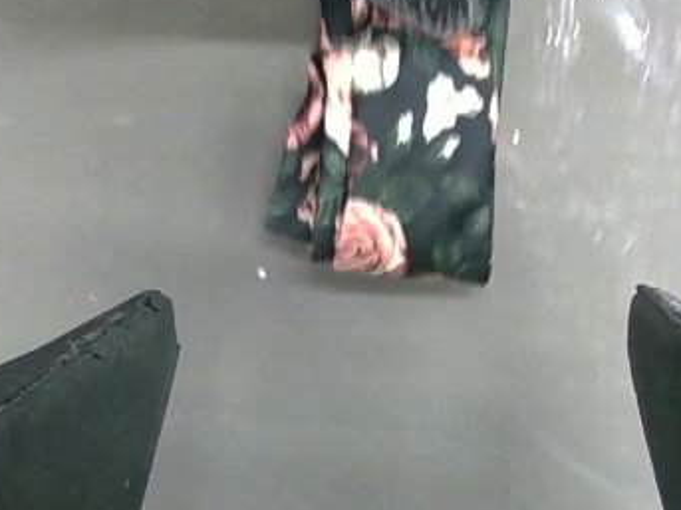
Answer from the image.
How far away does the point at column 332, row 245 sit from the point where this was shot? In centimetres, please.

18.1cm

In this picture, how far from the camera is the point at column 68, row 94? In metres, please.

0.203m

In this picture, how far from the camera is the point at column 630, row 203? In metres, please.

0.190m

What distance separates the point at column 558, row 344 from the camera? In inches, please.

7.6in

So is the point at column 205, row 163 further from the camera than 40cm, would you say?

nope

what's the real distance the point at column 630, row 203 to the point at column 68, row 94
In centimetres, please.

14.6cm

